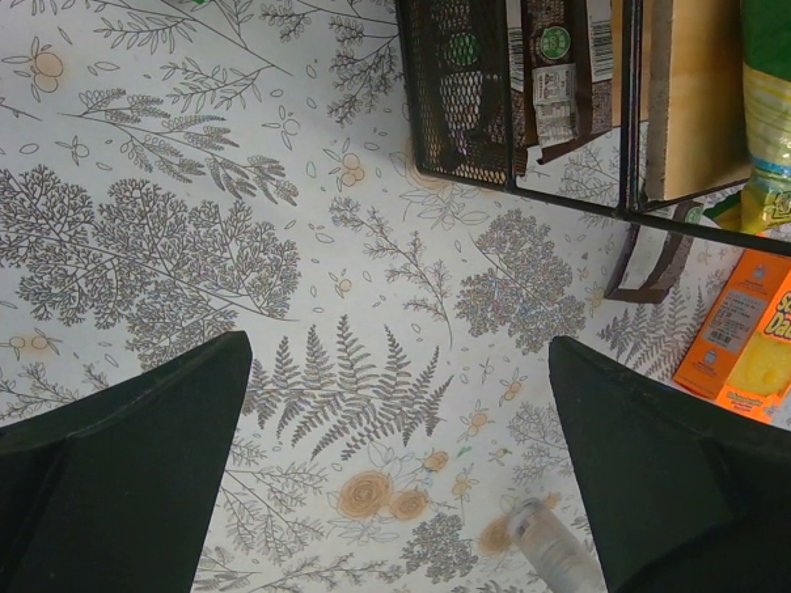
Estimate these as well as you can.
To reach the orange box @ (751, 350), the hand has to go right.
The axial distance from the jaws to the orange box is 0.149 meters.
